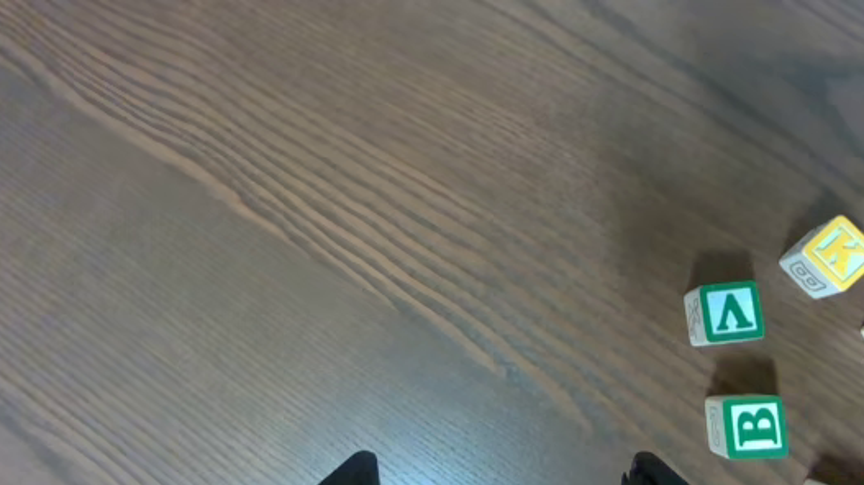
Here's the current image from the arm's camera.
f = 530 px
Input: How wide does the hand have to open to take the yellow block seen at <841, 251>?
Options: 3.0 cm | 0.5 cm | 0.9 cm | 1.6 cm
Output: 3.0 cm
